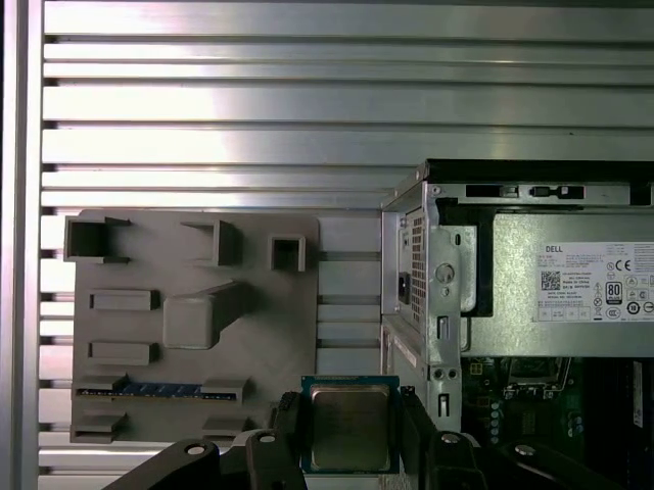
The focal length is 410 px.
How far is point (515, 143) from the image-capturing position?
37.3 cm

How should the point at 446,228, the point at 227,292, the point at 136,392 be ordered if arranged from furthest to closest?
the point at 136,392, the point at 227,292, the point at 446,228

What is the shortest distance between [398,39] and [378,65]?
0.102 feet

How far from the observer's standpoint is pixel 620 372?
1.144 feet

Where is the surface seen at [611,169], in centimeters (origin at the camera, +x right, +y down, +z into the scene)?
(14.3, -4.0, 20.1)

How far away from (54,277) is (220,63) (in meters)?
0.250

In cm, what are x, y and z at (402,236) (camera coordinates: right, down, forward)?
(6.3, -1.2, 34.3)

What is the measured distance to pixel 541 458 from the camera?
3.99 inches

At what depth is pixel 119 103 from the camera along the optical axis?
14.62 inches

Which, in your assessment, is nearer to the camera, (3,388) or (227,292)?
(227,292)

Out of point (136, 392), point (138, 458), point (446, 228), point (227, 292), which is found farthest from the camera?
point (138, 458)

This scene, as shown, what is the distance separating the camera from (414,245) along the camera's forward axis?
0.297 meters

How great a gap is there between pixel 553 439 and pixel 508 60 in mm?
347

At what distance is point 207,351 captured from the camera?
1.189 feet

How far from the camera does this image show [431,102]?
373mm

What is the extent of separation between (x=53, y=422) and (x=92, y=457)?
0.160ft

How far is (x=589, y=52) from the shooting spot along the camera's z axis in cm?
37.5

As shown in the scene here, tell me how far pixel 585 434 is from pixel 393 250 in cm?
23.4

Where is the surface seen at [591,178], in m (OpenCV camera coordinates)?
(0.133, -0.036, 0.202)

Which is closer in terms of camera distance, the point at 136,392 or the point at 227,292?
the point at 227,292

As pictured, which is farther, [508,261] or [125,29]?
[125,29]

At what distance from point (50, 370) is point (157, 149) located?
0.226 m

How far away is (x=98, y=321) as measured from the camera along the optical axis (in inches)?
14.25
